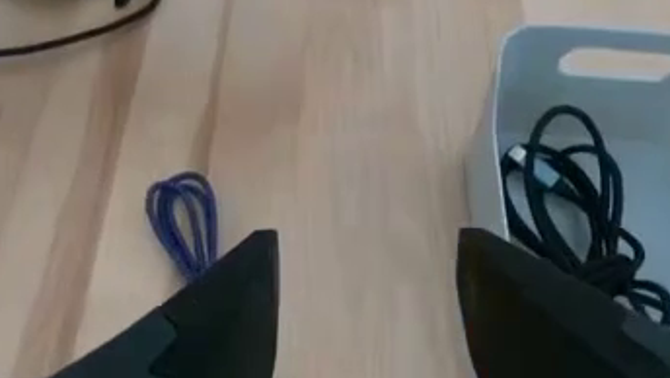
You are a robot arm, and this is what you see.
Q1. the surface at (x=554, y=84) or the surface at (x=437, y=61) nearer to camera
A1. The surface at (x=554, y=84), by the look of it.

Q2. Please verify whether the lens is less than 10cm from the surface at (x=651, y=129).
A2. No

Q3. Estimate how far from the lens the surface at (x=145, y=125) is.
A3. Looks like 32.7cm.

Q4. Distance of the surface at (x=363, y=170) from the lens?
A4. That's 32.8cm.

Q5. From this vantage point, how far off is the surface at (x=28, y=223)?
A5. That's 29.4cm.

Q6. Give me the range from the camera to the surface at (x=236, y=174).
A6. 31.9cm, roughly.

